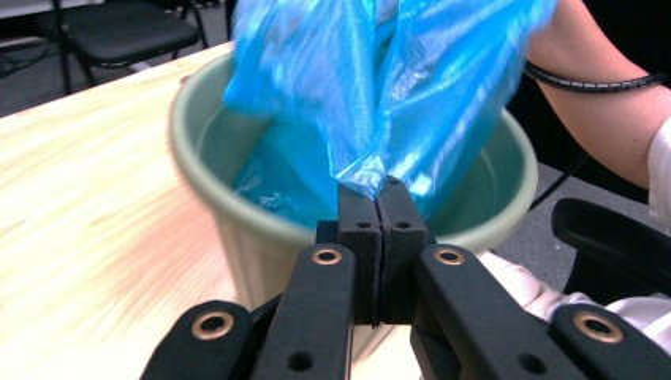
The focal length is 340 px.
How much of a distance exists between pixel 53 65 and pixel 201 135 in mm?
2069

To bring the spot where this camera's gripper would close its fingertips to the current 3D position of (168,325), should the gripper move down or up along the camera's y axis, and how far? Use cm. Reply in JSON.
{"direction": "down", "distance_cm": 11.0}

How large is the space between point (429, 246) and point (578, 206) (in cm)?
49.7

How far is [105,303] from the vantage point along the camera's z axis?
11.90 inches

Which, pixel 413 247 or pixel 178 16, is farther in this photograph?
pixel 178 16

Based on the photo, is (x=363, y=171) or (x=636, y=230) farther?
(x=636, y=230)

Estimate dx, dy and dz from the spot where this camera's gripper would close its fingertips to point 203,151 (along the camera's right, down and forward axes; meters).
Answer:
(-0.094, -0.033, 0.106)

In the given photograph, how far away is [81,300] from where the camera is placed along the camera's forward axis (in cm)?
30.2

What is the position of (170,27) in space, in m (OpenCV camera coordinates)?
(-0.543, -0.534, 1.120)

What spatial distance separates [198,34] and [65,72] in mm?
419

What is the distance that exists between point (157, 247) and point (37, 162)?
0.208m

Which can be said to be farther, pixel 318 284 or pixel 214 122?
pixel 214 122

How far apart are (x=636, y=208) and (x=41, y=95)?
2592 millimetres

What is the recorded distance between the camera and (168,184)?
413 mm

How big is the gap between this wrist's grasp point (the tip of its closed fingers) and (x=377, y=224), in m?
0.028

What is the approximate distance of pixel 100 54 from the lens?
957 mm

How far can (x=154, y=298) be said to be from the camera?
311 mm

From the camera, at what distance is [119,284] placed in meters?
0.316

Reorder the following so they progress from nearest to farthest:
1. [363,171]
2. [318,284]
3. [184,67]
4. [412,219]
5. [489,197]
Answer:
[318,284], [412,219], [363,171], [489,197], [184,67]

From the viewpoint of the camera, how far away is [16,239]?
0.334m

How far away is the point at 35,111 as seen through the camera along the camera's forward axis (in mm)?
476

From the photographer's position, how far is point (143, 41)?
3.375ft

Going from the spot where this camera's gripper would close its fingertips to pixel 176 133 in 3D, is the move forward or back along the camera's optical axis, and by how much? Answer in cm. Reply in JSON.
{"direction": "forward", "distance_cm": 6.0}

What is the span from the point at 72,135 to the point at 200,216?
232 millimetres

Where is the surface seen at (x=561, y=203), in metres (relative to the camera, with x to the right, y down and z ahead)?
(0.311, 0.018, 0.471)

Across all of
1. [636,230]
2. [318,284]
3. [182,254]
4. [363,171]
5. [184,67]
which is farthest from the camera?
[184,67]

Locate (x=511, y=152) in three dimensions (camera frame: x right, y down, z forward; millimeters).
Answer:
(114, -24, 221)
